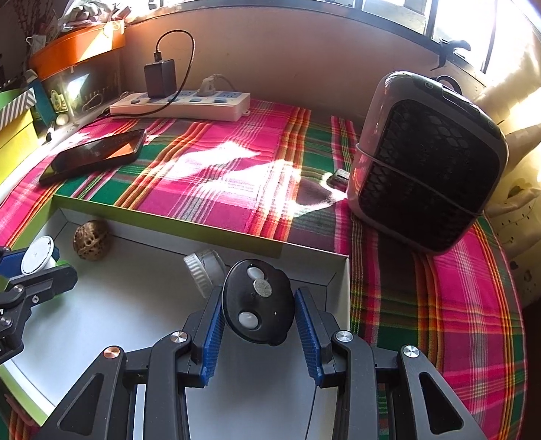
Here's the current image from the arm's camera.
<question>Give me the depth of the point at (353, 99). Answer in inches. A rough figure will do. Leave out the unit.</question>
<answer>14</answer>
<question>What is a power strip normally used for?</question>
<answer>It is used to plug several electrical devices into one outlet.</answer>
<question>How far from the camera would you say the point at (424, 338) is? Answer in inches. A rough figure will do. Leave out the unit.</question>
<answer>5</answer>
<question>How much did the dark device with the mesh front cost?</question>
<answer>Can't tell from the photo.</answer>
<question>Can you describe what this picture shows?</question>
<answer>A black gripper holds a dark oval object with pale buttons above a white tray containing a walnut, on a table with a plaid cloth where a phone, a power strip and a dark mesh-fronted device also sit.</answer>
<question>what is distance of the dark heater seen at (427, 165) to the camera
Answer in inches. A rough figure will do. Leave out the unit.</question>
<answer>5</answer>
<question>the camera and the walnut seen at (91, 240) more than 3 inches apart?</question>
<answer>Yes.</answer>
